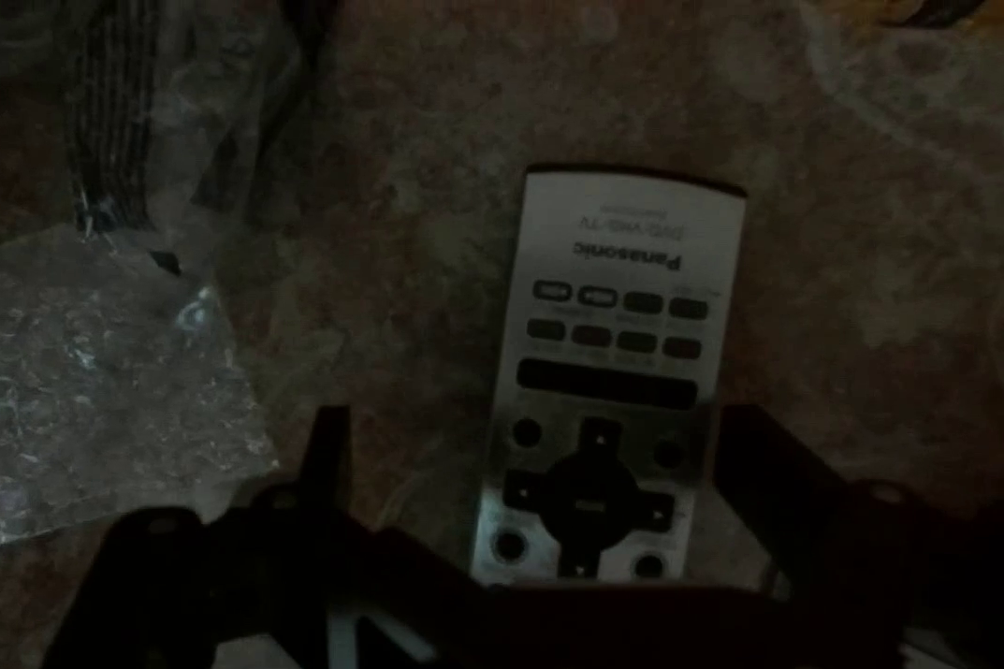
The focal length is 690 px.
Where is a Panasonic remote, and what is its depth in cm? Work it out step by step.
Position in the image: (607, 379)
Edges: (498, 367), (713, 399)
Span in the image = √((713 − 498)² + (399 − 367)²) = 217 px
True span ≈ 4.6 cm
Distance from the camera = focal length × true span ÷ span in the image = 690 × 4.6 ÷ 217 = 14.6 cm
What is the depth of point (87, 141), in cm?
14.3
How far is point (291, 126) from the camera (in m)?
0.180
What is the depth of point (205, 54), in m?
0.139
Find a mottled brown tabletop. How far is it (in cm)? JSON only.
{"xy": [385, 308], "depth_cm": 18.0}
